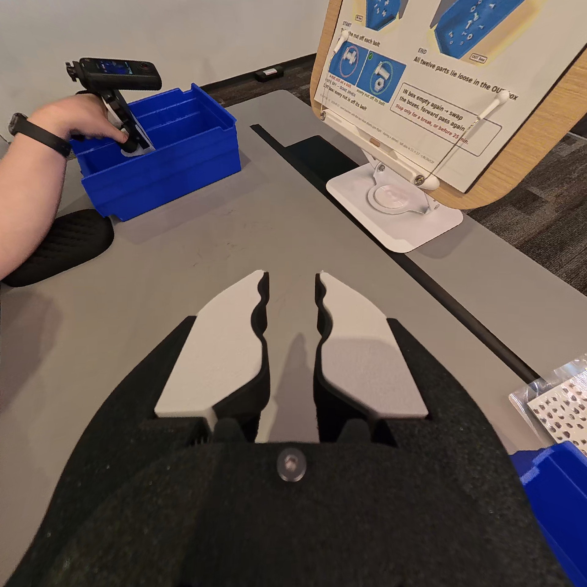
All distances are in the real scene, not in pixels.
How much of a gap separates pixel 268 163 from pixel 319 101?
7.57 inches

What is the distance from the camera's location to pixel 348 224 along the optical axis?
449mm

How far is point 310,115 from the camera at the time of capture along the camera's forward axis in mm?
650

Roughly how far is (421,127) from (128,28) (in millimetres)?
2858

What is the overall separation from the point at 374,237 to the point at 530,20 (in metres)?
0.266

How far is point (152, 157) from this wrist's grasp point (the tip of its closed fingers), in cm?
42.8

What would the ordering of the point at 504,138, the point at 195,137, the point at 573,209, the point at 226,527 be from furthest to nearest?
the point at 573,209 > the point at 195,137 > the point at 504,138 > the point at 226,527

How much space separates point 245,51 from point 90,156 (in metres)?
2.775

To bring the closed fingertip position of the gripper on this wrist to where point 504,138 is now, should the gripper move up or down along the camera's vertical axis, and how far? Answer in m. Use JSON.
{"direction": "up", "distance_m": 0.137}

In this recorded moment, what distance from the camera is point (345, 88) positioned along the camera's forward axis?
346 mm

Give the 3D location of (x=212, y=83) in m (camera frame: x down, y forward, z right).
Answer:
(-2.072, 2.428, -0.800)

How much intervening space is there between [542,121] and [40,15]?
2978 millimetres

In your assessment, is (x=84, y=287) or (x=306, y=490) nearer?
(x=306, y=490)

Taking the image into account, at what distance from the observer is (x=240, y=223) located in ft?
1.517

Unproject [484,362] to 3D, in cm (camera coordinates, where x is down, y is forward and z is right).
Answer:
(8.8, 31.5, 24.4)

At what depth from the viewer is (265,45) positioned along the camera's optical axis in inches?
96.11

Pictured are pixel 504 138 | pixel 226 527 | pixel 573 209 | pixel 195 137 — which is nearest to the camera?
pixel 226 527

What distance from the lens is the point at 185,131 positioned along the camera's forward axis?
23.34 inches

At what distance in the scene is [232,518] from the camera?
4.2cm

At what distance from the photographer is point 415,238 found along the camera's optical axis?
0.419m

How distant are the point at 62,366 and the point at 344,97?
0.546 metres

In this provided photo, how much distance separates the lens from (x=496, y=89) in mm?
229

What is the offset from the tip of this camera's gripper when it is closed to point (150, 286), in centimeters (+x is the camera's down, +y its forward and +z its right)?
(-0.2, 25.8, -23.1)

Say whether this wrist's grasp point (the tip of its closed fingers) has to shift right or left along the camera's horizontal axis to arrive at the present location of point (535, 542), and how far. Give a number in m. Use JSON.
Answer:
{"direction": "right", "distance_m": 0.043}

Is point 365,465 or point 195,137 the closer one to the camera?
point 365,465

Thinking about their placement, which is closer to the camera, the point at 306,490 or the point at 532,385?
the point at 306,490

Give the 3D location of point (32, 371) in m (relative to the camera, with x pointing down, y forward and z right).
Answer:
(0.107, 0.339, -0.359)
